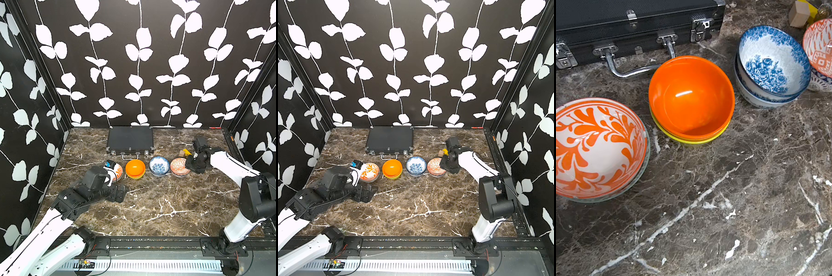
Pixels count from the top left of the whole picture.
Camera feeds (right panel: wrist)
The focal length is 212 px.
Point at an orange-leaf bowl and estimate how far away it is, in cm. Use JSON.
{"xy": [588, 147], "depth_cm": 26.8}
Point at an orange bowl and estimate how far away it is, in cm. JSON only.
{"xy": [691, 94], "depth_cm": 30.9}
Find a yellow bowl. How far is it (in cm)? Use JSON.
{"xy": [688, 140], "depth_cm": 26.5}
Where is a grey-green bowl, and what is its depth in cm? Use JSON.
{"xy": [642, 170], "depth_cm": 24.3}
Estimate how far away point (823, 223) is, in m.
0.33
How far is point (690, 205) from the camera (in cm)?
30.1
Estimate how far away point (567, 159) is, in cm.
25.2
